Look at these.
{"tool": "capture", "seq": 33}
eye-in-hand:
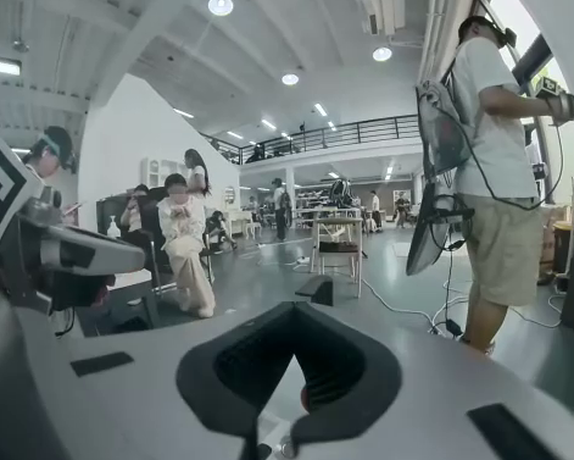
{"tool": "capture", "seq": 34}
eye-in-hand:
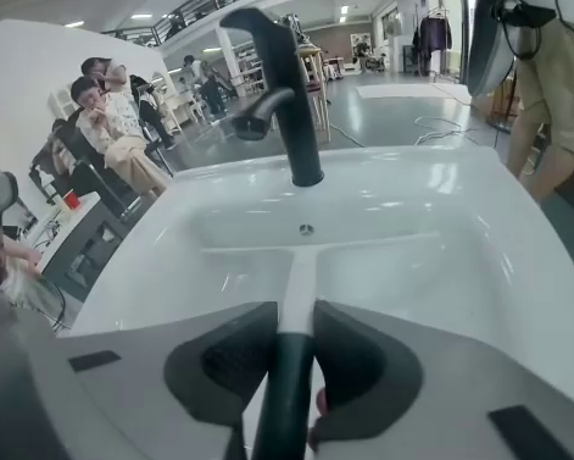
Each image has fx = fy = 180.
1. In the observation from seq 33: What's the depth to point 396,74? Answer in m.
I'd estimate 3.80 metres.
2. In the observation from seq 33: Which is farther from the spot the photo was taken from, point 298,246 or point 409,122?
I think point 409,122.
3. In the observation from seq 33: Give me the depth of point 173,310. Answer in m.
It's roughly 1.40 metres from the lens.
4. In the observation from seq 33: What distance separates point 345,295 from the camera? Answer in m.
Point 345,295 sits about 1.51 metres away.
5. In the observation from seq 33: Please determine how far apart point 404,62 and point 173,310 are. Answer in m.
Straight line: 6.90 metres.
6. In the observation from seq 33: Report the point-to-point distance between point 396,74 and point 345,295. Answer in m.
~6.13 metres
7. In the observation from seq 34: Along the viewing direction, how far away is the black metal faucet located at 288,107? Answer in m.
Its depth is about 0.18 metres.
